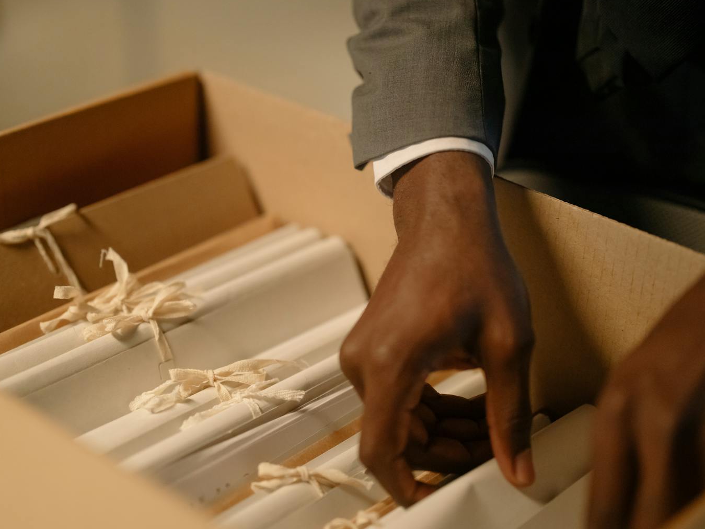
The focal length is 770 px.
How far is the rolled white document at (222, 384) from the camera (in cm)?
55.2
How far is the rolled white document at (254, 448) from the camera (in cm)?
54.2
